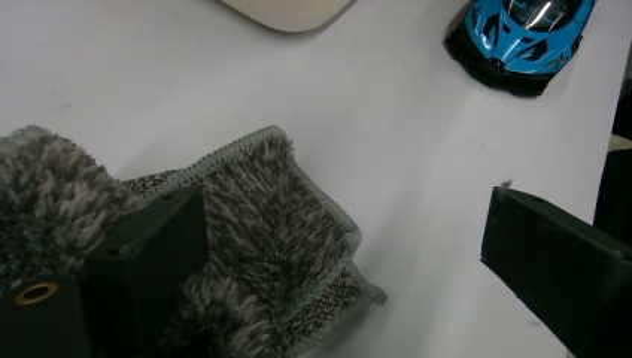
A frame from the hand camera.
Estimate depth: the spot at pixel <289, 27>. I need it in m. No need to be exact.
0.20m.
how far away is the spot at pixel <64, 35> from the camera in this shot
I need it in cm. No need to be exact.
18cm.
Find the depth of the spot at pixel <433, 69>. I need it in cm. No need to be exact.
20cm.
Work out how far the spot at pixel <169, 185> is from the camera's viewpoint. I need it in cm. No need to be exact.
11cm.
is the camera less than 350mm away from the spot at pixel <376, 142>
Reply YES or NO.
YES.
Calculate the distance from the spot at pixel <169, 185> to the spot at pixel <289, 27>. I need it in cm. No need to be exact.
14cm.
